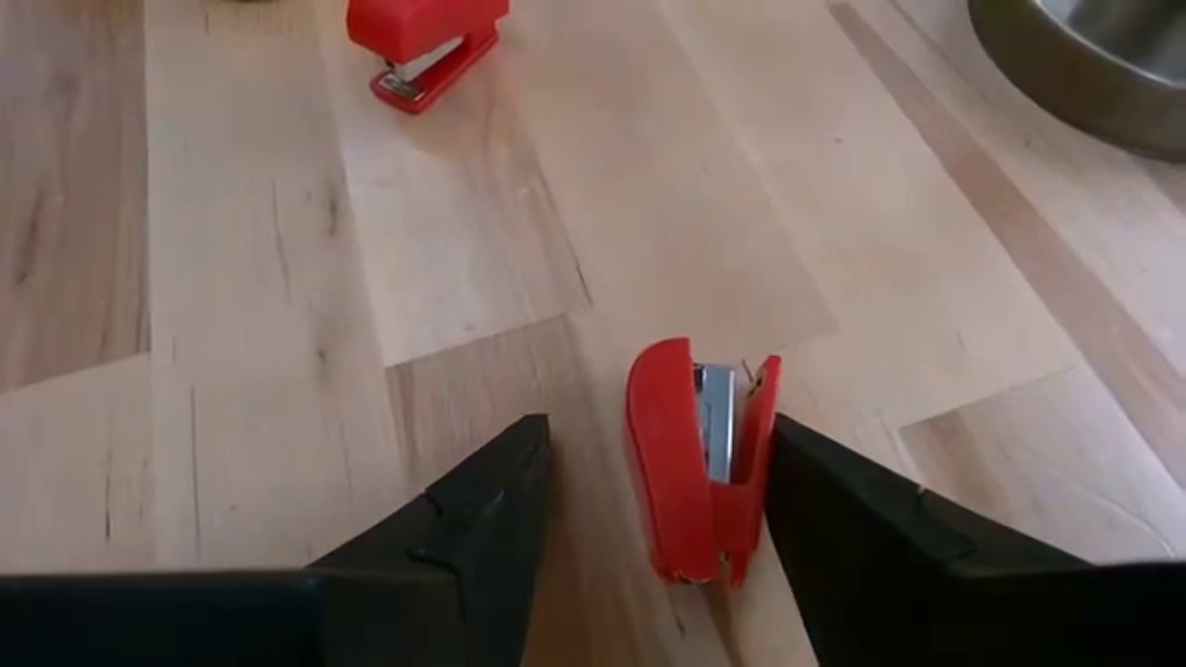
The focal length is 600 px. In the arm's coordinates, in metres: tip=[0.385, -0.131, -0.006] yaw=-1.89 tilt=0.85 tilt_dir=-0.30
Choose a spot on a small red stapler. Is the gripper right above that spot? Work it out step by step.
Small red stapler: pixel (701, 454)
Spot straight below the gripper: (662, 433)
Gap right in the image ≈ 0.005 m
Gap up in the image ≈ -0.008 m
Image right, in the arm's axes = (cos(yaw), sin(yaw)) = (cos(-1.89), sin(-1.89)) = (-0.314, -0.949)
Image up, in the arm's axes = (-sin(yaw), cos(yaw)) = (0.949, -0.314)
Move = gap right × image right + gap up × image up = 0.005 × (-0.314, -0.949) + (-0.008) × (0.949, -0.314) = (-0.009, -0.002) m
New position = tip + move = (0.385, -0.131) + (-0.009, -0.002) = (0.376, -0.133) m
Distance to move = √((-0.009)² + (-0.002)²) = 0.009 m
Lined up (within 0.02 m)? 0.009 < 0.02, so yes
